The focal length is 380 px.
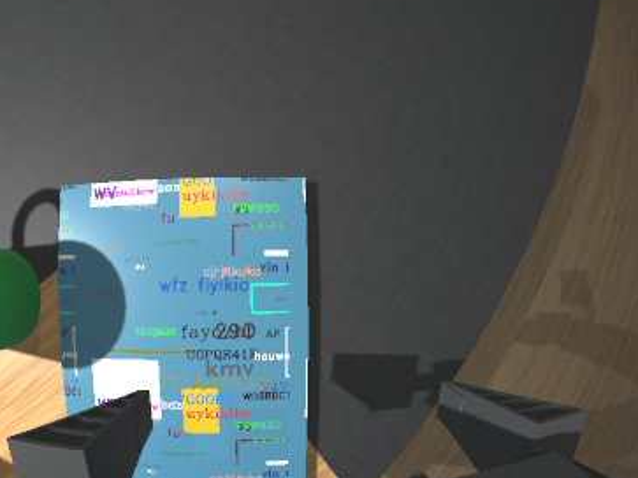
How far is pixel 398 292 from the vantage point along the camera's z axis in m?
0.254

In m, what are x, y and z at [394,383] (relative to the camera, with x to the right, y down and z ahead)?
(0.055, 0.098, 0.247)

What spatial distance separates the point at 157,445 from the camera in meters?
0.196

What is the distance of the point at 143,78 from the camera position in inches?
9.24

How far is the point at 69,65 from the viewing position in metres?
0.224

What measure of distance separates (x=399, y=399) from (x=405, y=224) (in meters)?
0.122

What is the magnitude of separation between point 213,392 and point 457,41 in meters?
0.343

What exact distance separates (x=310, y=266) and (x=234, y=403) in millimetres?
99

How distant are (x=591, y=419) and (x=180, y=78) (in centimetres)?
204.6

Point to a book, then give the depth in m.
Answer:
(192,325), 0.211 m

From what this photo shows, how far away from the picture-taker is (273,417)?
0.214 meters

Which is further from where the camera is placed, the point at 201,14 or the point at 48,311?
the point at 201,14

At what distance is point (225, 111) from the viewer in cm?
24.4

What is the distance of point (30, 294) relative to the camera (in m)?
0.188

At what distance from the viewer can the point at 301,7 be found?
0.268 m

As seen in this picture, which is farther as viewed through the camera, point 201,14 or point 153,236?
point 201,14

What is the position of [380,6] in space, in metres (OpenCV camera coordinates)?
(0.060, -0.200, 0.285)
